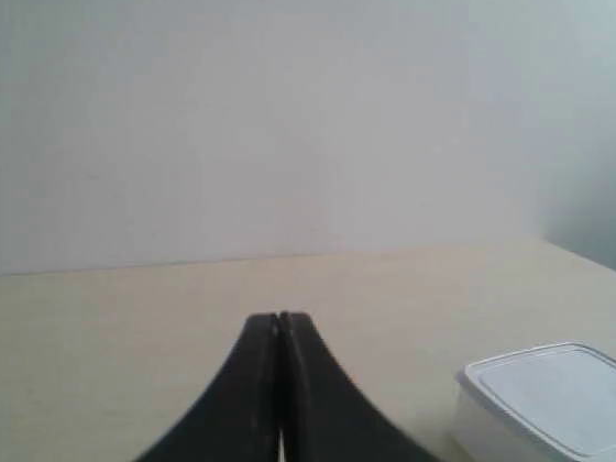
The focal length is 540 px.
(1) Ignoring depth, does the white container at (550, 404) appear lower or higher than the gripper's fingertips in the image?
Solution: Lower.
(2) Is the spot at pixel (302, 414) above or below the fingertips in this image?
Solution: Below.
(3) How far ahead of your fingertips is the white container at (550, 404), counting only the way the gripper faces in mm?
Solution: 251mm.
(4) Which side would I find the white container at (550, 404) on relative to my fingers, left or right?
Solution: Right.
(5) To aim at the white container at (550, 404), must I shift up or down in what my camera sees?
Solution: Down.
